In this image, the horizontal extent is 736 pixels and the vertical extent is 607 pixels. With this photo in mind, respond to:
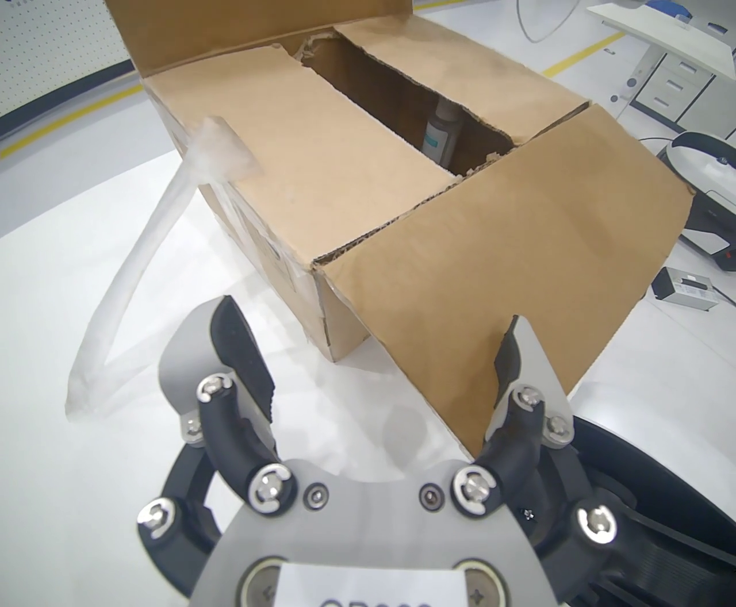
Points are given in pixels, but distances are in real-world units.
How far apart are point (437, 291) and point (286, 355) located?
187mm

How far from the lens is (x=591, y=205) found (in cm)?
17.8

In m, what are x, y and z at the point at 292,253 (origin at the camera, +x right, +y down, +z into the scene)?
(-0.039, -0.025, 0.132)

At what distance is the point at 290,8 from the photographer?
9.26 inches

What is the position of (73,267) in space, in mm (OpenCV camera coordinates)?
(-351, -43, 299)

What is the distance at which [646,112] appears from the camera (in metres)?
2.052

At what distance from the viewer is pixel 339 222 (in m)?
0.143

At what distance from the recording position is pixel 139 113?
148.6 centimetres

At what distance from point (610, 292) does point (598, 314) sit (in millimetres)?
21

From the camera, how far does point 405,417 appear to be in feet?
0.818

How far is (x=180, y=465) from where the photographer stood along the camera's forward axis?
78mm

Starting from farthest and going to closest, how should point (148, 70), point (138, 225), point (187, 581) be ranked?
point (138, 225) → point (148, 70) → point (187, 581)

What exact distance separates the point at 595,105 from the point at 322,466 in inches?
16.03

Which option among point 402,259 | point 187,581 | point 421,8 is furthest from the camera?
point 421,8

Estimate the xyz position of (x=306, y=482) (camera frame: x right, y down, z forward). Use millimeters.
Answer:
(-16, 41, 62)

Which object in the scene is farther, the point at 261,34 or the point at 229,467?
the point at 261,34

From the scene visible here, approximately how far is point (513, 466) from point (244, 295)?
29.3 centimetres

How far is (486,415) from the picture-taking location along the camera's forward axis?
121 mm

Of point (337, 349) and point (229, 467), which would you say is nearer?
point (229, 467)

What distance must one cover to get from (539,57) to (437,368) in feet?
10.271

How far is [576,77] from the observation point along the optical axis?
2033 mm

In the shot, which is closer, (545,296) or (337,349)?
(545,296)

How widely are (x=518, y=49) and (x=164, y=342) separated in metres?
3.147
